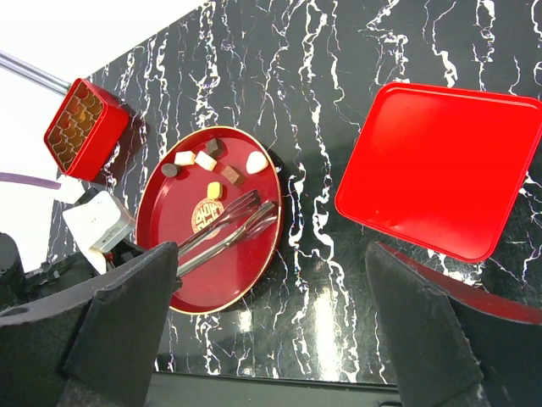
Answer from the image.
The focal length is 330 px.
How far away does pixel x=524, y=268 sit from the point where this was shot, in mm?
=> ~327 mm.
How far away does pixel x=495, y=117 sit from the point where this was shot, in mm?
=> ~364 mm.
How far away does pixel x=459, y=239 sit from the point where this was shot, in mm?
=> ~359 mm.
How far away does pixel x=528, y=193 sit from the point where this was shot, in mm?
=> ~337 mm.
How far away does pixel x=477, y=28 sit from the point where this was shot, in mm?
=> ~397 mm.
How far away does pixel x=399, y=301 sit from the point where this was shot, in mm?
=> ~111 mm.
